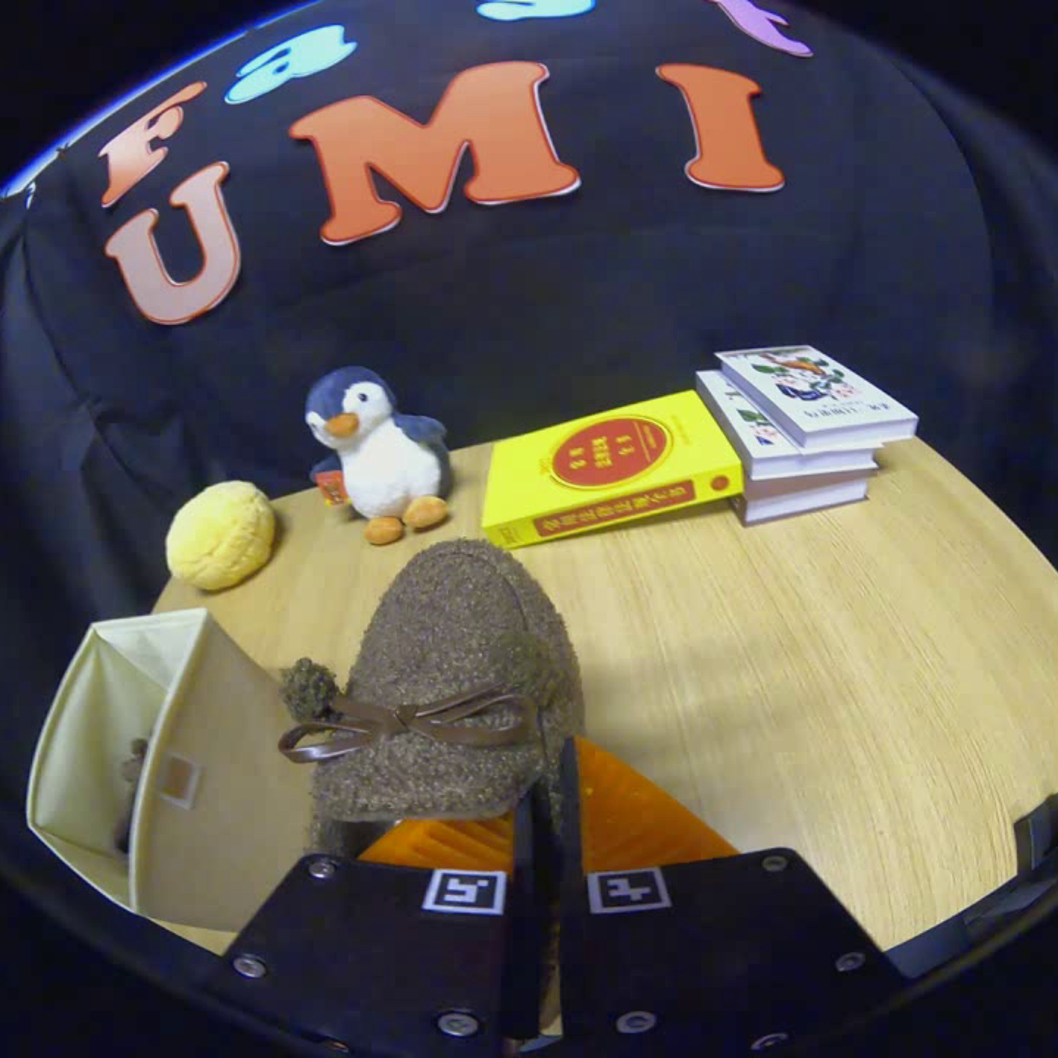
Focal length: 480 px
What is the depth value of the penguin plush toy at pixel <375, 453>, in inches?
19.9
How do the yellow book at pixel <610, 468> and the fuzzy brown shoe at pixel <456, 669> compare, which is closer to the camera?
fuzzy brown shoe
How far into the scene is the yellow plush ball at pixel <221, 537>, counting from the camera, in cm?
49.7
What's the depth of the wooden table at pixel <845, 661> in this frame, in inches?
12.3
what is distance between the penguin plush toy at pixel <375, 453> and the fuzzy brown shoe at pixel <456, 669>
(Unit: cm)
43.5
